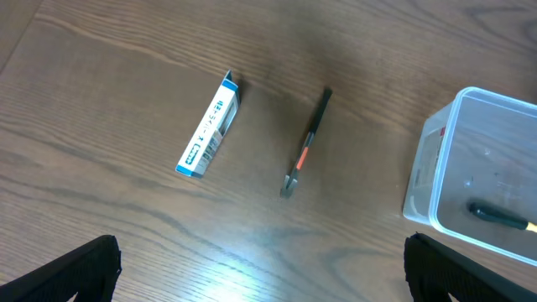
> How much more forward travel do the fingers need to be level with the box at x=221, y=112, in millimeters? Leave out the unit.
268
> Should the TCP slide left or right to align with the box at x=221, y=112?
left
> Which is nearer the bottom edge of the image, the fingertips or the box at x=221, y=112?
the fingertips
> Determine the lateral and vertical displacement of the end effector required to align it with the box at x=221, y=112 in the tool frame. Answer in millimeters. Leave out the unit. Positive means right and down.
[-64, 38]
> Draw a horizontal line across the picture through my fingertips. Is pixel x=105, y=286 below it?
yes
